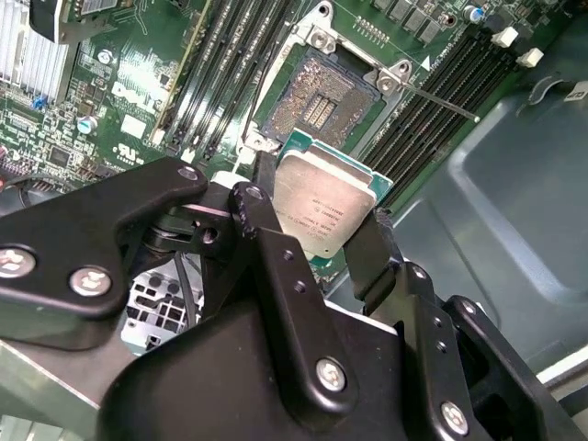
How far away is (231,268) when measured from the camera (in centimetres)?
9.8

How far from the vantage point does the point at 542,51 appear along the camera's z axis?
0.208 m

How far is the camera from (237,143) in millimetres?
234

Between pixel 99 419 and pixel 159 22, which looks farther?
pixel 159 22

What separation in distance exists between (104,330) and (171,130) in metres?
0.180

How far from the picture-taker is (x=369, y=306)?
0.416ft

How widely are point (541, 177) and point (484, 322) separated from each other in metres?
0.107

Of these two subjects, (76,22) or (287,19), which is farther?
(287,19)

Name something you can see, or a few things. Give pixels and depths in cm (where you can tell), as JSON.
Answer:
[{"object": "cpu", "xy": [323, 204], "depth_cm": 14.7}, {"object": "thin lever rod", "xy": [443, 102]}]

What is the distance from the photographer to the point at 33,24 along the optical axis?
5.37 inches

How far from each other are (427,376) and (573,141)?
0.159m

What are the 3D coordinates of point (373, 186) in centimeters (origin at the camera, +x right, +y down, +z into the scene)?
(3.2, -1.3, 14.5)

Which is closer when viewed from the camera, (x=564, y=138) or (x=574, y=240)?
(x=574, y=240)

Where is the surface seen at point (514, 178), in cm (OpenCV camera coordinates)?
(11.9, -2.1, 19.3)

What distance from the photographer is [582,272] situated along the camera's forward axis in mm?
142

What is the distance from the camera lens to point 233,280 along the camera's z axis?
94 millimetres

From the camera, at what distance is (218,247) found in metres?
0.109

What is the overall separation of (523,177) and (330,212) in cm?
11.4
